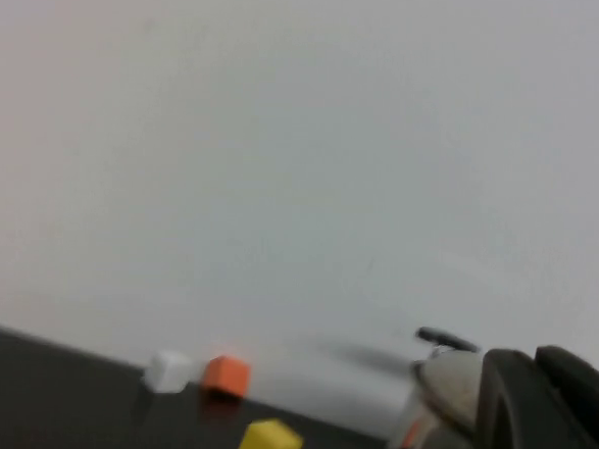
point (128, 58) distance from lens - 58.2 centimetres.
shallower of point (20, 184) and point (353, 401) - Point (20, 184).
depth excess of point (531, 221) over point (522, 411) - 58.1 centimetres.
